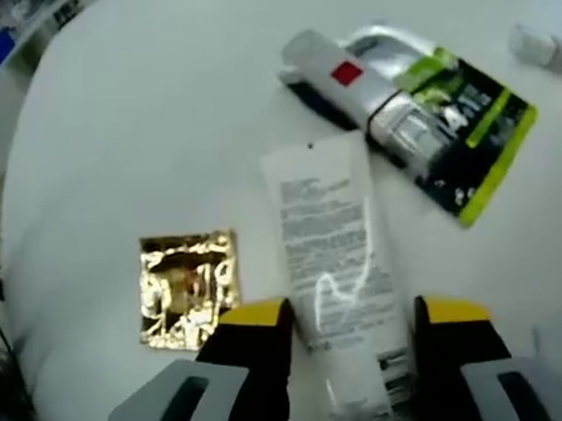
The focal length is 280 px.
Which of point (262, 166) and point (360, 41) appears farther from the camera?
point (360, 41)

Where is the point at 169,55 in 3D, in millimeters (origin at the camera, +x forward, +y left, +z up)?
(241, 122, 149)

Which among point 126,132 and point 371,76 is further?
point 126,132

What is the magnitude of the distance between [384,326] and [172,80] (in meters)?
0.242

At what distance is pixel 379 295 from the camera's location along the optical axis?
101 millimetres

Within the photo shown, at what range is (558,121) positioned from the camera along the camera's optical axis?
0.414 feet

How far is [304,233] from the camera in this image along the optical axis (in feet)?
0.406

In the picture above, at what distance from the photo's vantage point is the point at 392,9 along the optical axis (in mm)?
206

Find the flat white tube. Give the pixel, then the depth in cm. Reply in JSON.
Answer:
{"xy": [336, 276], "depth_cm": 10.9}

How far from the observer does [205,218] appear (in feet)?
0.519

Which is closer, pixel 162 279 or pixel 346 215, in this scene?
pixel 346 215

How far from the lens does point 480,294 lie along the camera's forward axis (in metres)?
0.109

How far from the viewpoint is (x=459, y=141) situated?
13.8 centimetres

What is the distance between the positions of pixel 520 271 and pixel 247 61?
239mm

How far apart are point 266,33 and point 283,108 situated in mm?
101

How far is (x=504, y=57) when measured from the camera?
0.159 metres

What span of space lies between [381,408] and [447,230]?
0.302 ft

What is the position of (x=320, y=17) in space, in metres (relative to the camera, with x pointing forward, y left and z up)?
(0.216, -0.029, 0.177)
